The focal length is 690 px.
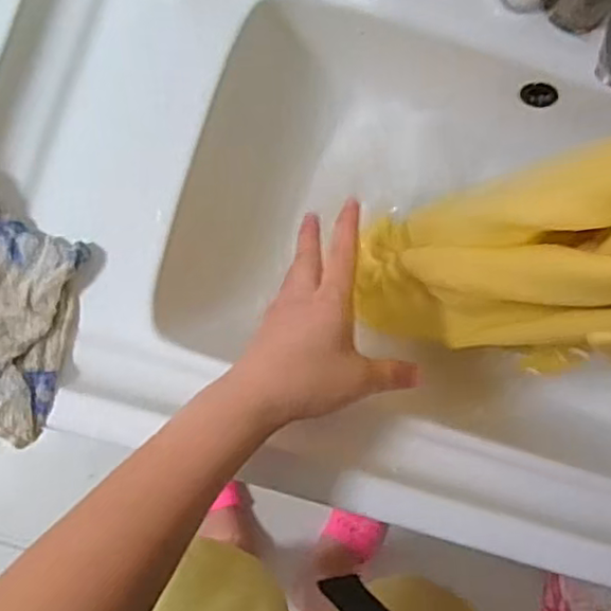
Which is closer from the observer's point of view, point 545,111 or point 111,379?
point 111,379

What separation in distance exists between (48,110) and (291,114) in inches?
7.73

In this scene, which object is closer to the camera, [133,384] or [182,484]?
[182,484]

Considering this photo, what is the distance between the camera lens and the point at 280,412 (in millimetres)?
377

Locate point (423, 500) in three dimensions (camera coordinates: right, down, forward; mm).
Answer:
(80, 133, 466)

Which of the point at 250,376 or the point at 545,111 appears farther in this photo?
the point at 545,111

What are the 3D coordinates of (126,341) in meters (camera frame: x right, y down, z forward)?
(-0.128, 0.026, 0.496)

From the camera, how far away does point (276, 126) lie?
1.887 ft

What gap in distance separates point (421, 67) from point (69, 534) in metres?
0.458

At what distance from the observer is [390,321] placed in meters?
0.571

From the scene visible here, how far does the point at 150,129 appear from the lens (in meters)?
0.510

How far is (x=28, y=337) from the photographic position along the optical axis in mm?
456

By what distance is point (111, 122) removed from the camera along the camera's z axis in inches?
19.81

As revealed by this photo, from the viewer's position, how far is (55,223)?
0.487m

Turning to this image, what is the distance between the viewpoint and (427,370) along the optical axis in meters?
0.558

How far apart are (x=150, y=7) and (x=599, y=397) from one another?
47.1cm

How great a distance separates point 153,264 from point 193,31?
0.177m

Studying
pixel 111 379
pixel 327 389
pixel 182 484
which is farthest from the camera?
pixel 111 379

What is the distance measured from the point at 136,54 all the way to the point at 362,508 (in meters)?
0.362

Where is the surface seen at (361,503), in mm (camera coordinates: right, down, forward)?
(38, 132, 456)

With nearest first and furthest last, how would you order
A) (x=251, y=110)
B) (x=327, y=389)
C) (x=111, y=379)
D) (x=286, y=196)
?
(x=327, y=389) < (x=111, y=379) < (x=251, y=110) < (x=286, y=196)

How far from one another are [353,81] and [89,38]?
0.219 m

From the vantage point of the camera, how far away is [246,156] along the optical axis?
561mm
